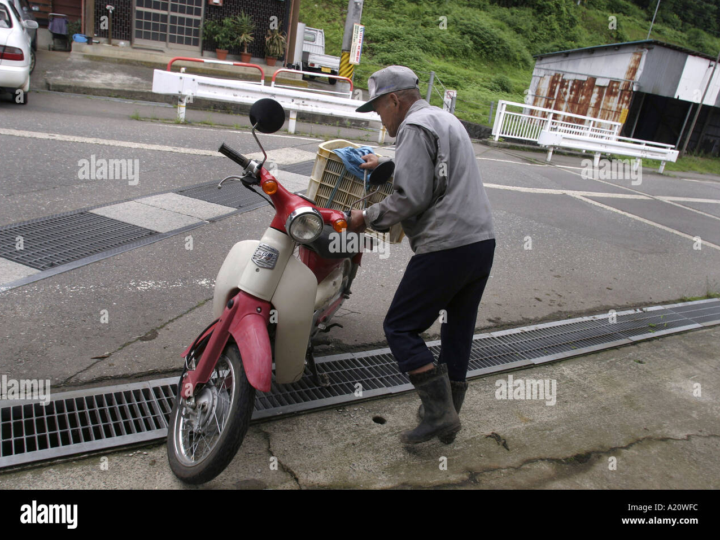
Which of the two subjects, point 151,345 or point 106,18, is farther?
point 106,18

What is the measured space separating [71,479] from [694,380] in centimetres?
429

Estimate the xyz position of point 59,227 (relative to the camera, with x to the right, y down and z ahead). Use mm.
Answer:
(-2748, -389, 5242)

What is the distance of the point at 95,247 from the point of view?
4.93 meters

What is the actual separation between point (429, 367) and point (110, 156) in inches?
236

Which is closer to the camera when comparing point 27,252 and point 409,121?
point 409,121

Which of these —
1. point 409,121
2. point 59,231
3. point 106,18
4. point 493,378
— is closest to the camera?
point 409,121

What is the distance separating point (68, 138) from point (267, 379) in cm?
693

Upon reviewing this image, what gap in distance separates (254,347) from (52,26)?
20.4m

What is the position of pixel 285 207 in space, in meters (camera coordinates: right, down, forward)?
(-0.35, -0.29, 2.71)

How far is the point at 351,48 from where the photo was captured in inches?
657

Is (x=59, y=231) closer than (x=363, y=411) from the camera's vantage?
No

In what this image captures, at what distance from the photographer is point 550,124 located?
1688 centimetres

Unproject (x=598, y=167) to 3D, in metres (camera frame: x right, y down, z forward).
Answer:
(6.67, -2.87, 16.10)

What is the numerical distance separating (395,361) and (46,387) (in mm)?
2194

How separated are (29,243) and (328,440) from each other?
10.9ft

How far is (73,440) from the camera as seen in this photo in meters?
2.79

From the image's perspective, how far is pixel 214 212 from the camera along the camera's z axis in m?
6.35

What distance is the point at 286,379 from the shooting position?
3015 mm

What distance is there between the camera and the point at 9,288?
4.05 meters

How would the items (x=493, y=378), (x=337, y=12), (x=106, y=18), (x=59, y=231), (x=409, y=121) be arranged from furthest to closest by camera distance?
(x=337, y=12), (x=106, y=18), (x=59, y=231), (x=493, y=378), (x=409, y=121)

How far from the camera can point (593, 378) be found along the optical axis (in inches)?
168

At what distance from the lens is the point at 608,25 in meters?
51.4
